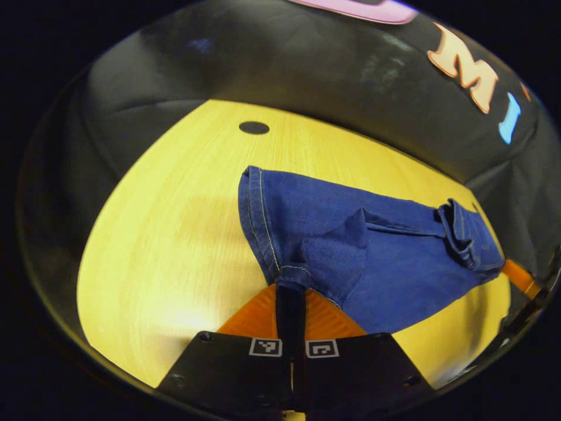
Operator: How far does the point at x=187, y=90 sit from the point at x=287, y=261 (inches)? Just the number.
Robot: 16.4
Operator: How far away from the viewer does the point at x=279, y=180 sit (inches)? Just the number.
Robot: 7.8
Operator: Give the range difference of the point at x=425, y=149 relative to the point at x=247, y=328. [inches] Just the number.
Robot: 12.8
Operator: Quick sanity check: the point at x=287, y=261 more than 7.8 inches out from the camera? Write 1 for yes and 0 for no.
Robot: 0
Operator: Taking depth into account, what's the distance between the point at x=227, y=207 and the point at x=279, y=180 (inches)? Just the number.
Robot: 2.5
